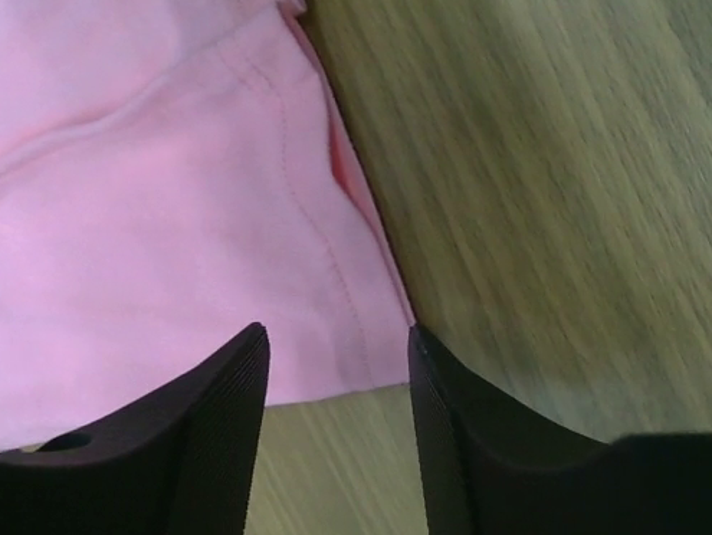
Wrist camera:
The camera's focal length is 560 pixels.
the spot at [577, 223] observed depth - 0.15 meters
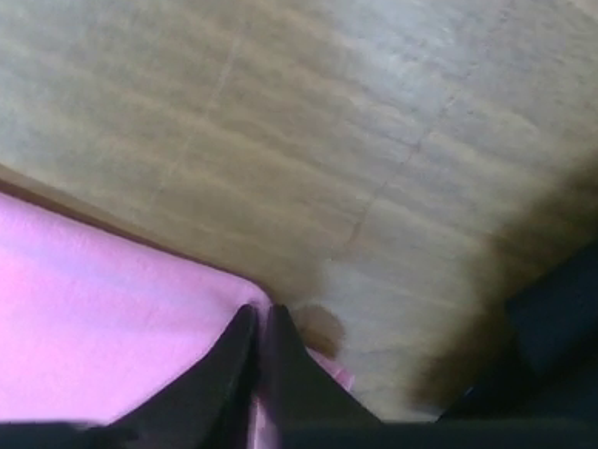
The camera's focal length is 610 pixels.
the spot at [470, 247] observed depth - 0.15 meters
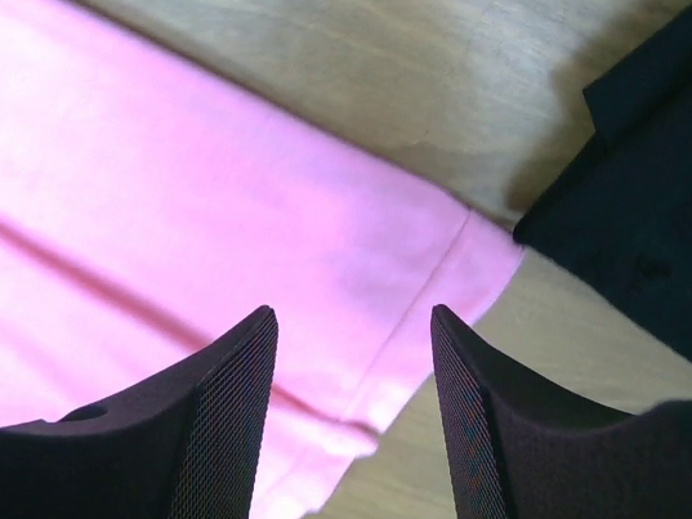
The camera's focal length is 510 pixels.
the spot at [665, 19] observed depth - 0.15 meters
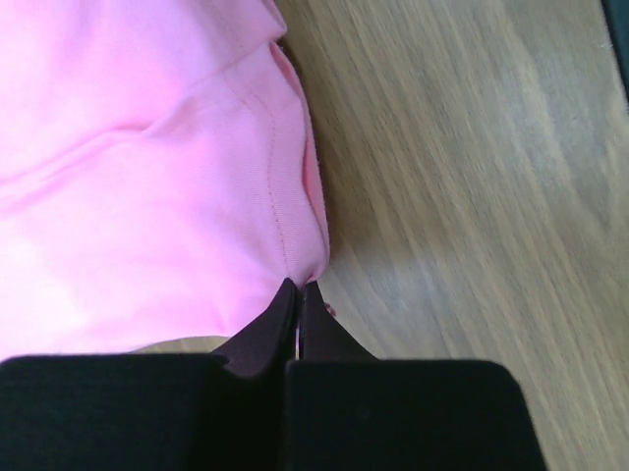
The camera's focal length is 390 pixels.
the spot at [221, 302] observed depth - 0.19 meters
